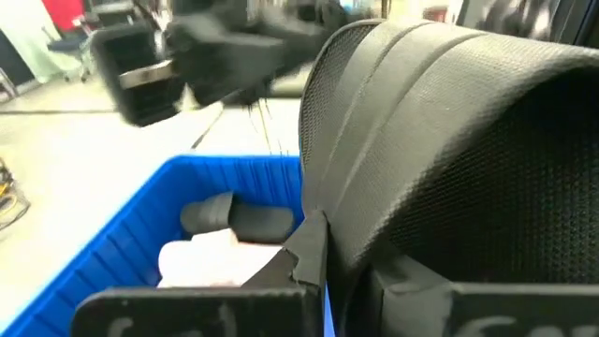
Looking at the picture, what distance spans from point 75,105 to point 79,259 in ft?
13.961

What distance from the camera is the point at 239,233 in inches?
22.33

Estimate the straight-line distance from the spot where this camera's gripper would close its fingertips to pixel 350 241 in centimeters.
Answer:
3.0

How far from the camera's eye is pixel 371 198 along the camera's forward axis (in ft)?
0.259

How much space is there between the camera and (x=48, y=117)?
139.47 inches

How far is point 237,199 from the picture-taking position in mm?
626

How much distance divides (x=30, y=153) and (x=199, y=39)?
371.6 cm

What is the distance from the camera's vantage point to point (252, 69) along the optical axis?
7.53 inches

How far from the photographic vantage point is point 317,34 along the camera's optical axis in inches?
7.88

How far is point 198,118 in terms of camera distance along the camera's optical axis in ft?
10.062

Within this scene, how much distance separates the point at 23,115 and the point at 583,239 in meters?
5.019

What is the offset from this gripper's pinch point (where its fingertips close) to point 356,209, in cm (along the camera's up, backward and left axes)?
(0.9, 2.5, -0.5)

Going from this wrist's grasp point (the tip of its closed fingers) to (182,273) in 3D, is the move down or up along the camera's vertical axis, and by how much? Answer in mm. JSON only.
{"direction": "down", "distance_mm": 146}

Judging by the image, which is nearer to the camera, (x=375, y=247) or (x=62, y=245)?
(x=375, y=247)

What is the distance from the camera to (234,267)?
49.6 centimetres

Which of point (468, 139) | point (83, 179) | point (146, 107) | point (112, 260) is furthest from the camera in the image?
point (83, 179)

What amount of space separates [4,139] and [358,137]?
445.2 centimetres

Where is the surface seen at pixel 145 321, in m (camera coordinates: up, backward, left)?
(-0.018, -0.035, 0.018)

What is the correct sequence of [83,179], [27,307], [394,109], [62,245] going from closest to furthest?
1. [394,109]
2. [27,307]
3. [62,245]
4. [83,179]

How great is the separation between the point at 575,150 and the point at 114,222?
0.550m

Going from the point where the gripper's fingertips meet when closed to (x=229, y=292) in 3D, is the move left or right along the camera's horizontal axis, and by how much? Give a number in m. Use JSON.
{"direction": "left", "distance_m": 0.018}

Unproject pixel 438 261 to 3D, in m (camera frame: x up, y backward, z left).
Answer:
(-0.042, -0.140, -0.063)

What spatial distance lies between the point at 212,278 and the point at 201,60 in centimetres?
37.7

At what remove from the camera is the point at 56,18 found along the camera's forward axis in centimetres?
406.5

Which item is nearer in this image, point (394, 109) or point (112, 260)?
point (394, 109)

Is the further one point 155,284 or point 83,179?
point 83,179

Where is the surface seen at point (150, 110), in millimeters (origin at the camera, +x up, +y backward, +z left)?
(40, -200, 101)
